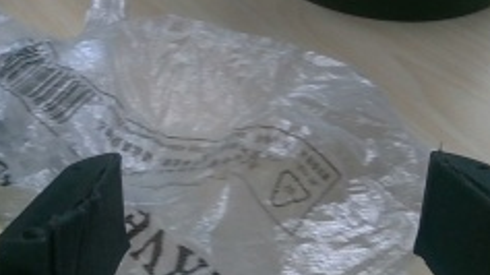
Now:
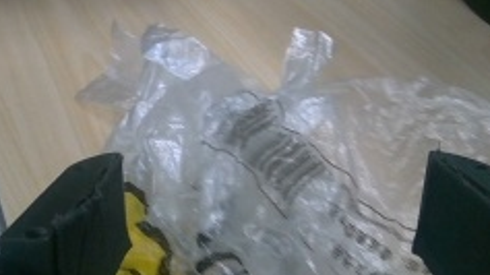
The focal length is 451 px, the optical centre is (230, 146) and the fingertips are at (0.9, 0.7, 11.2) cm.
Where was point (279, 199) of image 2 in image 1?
[48, 119]
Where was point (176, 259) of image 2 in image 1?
out of view
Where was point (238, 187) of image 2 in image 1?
[5, 108]
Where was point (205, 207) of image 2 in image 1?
out of view
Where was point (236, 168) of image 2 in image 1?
[3, 94]
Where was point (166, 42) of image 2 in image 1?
out of view
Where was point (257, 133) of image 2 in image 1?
[28, 68]
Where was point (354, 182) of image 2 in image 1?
[121, 105]
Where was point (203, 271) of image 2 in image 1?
out of view
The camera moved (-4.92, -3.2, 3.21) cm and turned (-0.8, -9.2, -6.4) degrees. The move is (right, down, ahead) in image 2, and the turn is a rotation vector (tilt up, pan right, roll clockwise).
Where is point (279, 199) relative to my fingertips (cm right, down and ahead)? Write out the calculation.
Same point in image 1: (48, 119)
Lens distortion: small
With the camera's turn undone = (48, 119) rotated by (0.8, 9.2, 6.4) degrees = (132, 99)
Parallax in x = 132 - 279 = -147 px
Pixels from centre = 132 - 230 = -98 px
Depth = (focal length × move right - pixels from centre × move ahead) / parallax = (451 × (-4.92) - (-98) × 3.21) / (-147) = (-2218.92 - (-314.58)) / (-147) = -1904.34 / (-147) = 13.0 cm
Right of the camera = (x - centre x) × depth / focal length = (279 - 230) × 13.0 / 451 = 1.4 cm
Down from the camera = (y - centre y) × depth / focal length = (199 - 146) × 13.0 / 451 = 1.5 cm
Offset = (right, down, depth) - fingertips = (1.4, 1.5, 13.0) - (0.9, 0.7, 11.2) = (0.5, 0.8, 1.8) cm
Between the fingers? maybe
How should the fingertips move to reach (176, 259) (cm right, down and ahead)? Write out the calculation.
Same point in image 1: out of view, so can't triangulate
Estimated depth ≈ 12.4 cm
Right of the camera = (x - centre x) × depth / focal length = (176 - 230) × 12.4 / 451 = -1.5 cm
Down from the camera = (y - centre y) × depth / focal length = (259 - 146) × 12.4 / 451 = 3.1 cm
Offset = (right, down, depth) - fingertips = (-1.5, 3.1, 12.4) - (0.9, 0.7, 11.2) = (-2.4, 2.4, 1.2) cm
Between the fingers? no
